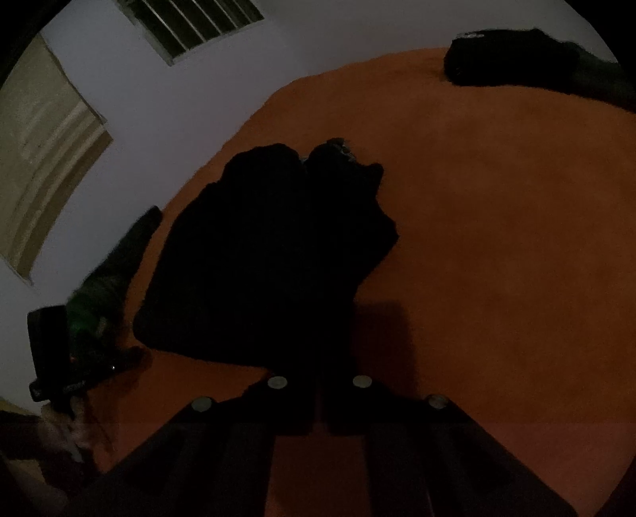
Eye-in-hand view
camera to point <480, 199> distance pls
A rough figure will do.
approximately 6 inches
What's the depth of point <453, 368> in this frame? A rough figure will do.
approximately 4 inches
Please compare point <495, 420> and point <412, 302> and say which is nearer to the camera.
point <495, 420>
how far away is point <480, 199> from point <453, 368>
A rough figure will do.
approximately 5 inches
